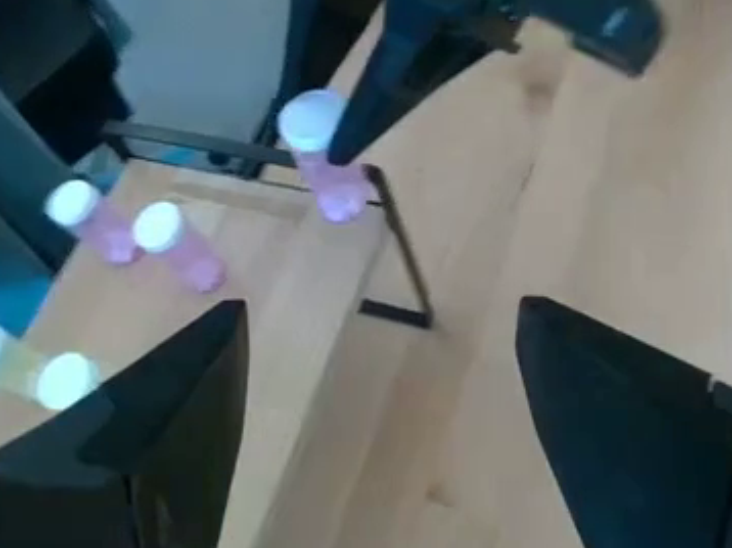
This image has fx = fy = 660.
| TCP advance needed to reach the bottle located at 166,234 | 21.6 centimetres. |
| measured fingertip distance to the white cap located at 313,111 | 16.1 centimetres. |
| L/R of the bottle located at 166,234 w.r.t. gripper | Left. |
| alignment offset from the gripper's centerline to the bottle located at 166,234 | 9.4 centimetres left, 7.2 centimetres down. |
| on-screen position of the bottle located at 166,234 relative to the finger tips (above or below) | Above. |
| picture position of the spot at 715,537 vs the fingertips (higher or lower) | Lower. |
